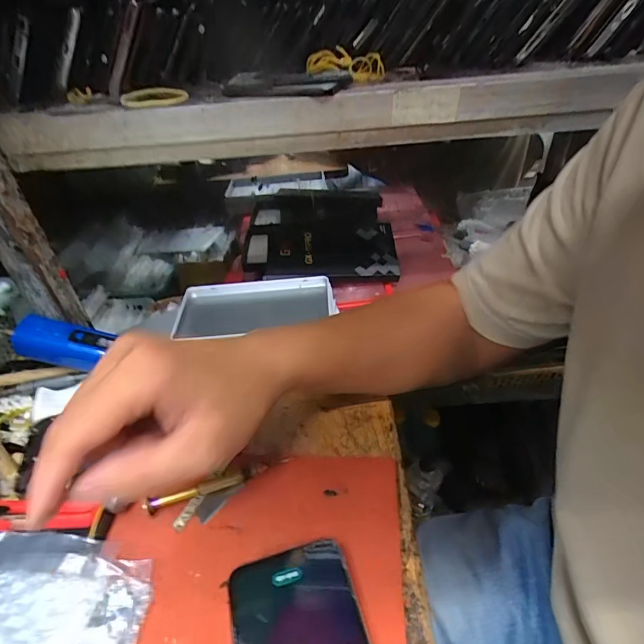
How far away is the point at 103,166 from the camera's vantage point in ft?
1.102

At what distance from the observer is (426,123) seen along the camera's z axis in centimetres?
31.7

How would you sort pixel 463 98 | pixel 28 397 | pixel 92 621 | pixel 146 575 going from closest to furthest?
pixel 92 621, pixel 146 575, pixel 463 98, pixel 28 397

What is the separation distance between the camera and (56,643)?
0.227 metres

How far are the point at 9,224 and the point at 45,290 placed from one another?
0.063 m

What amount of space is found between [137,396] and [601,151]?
0.304 metres

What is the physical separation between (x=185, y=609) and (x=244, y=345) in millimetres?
165

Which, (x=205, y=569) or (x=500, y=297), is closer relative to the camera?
(x=205, y=569)

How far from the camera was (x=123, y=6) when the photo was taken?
314 millimetres

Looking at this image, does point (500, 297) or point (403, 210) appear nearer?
point (500, 297)

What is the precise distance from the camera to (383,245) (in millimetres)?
550

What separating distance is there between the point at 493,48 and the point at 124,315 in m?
0.567

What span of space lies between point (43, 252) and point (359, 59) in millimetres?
306

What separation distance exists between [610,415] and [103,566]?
33.5 cm

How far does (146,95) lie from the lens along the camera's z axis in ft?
1.117

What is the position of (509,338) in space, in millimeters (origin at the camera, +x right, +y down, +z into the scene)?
(158, 14, 355)

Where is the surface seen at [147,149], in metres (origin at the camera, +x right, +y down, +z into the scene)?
(-0.135, -0.132, 0.325)

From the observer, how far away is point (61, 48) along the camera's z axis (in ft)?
1.091

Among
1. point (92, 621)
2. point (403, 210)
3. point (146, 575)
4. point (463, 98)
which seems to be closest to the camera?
point (92, 621)

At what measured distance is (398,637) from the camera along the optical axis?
23.8 cm

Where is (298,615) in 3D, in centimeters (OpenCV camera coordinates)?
(-1.4, 16.7, 24.0)

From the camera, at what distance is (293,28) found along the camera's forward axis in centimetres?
33.4

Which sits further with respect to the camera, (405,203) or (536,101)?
(405,203)
